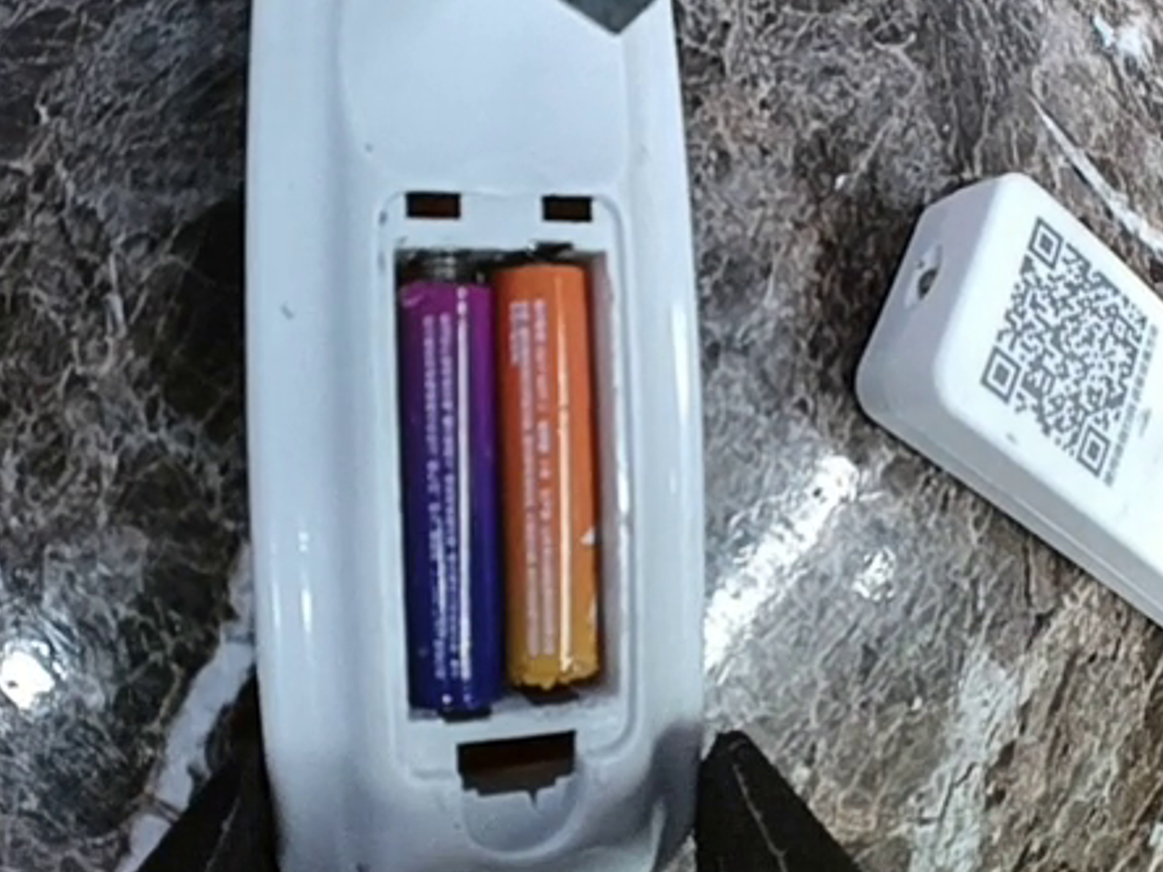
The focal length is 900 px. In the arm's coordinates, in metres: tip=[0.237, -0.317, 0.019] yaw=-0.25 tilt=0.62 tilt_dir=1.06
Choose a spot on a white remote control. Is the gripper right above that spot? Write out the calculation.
White remote control: pixel (443, 147)
Going straight down, the gripper lands at: (494, 783)
Gap right in the image ≈ -0.007 m
Gap up in the image ≈ 0.068 m
Image right, in the arm's axes = (cos(yaw), sin(yaw)) = (cos(-0.25), sin(-0.25)) = (0.969, -0.247)
Image up, in the arm's axes = (-sin(yaw), cos(yaw)) = (0.247, 0.969)
Move = gap right * image right + gap up * image up = -0.007 * (0.969, -0.247) + 0.068 * (0.247, 0.969) = (0.010, 0.068) m
Target = tip + move = (0.237, -0.317) + (0.010, 0.068) = (0.247, -0.249) m
Length of the move = sqrt(0.010^2 + 0.068^2) = 0.069 m
Lined up (within 0.02 m)? 0.069 >= 0.02, so no
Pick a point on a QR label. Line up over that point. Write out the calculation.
QR label: pixel (1075, 352)
Going straight down, the gripper lands at: (494, 783)
Gap right in the image ≈ 0.074 m
Gap up in the image ≈ 0.048 m
Image right, in the arm's axes = (cos(yaw), sin(yaw)) = (cos(-0.25), sin(-0.25)) = (0.969, -0.247)
Image up, in the arm's axes = (-sin(yaw), cos(yaw)) = (0.247, 0.969)
Move = gap right * image right + gap up * image up = 0.074 * (0.969, -0.247) + 0.048 * (0.247, 0.969) = (0.084, 0.028) m
Target = tip + move = (0.237, -0.317) + (0.084, 0.028) = (0.321, -0.289) m
Length of the move = sqrt(0.084^2 + 0.028^2) = 0.089 m
Lined up before the move (within 0.02 m)? 0.089 >= 0.02, so no
